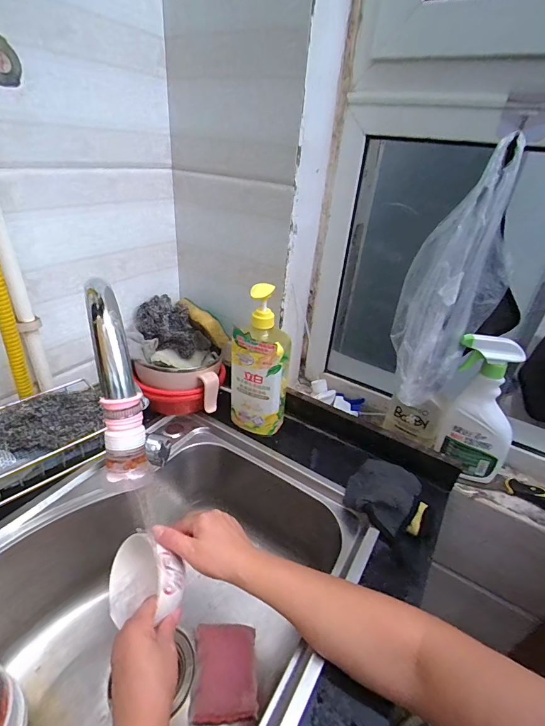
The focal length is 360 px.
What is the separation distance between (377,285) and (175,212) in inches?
33.37

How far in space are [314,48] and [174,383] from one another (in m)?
0.522

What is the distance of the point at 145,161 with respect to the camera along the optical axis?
1.938 feet

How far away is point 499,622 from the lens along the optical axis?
650mm

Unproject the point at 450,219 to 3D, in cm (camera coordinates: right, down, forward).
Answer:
(24.4, -19.6, 48.9)

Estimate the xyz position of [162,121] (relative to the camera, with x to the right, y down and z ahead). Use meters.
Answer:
(-0.184, -0.401, 0.593)

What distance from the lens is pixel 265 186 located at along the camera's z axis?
1.807 feet

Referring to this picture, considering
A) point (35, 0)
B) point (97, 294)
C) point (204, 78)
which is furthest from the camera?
point (204, 78)

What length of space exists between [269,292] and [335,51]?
13.43 inches

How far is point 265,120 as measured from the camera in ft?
1.662

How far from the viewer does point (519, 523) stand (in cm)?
55.2

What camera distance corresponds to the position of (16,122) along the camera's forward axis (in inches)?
16.72

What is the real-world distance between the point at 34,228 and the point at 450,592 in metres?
0.927

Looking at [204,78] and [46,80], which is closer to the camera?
[46,80]

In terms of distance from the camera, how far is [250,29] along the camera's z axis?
1.513 feet

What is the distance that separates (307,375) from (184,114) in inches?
20.91

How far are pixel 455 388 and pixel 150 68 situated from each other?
0.673 m

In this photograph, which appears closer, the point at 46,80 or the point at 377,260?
the point at 46,80

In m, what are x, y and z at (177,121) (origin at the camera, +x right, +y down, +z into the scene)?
(-0.156, -0.396, 0.586)

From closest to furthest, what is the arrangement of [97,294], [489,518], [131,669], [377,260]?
1. [97,294]
2. [131,669]
3. [489,518]
4. [377,260]

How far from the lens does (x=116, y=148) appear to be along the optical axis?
54.4cm

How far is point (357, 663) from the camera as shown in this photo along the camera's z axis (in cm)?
34.0
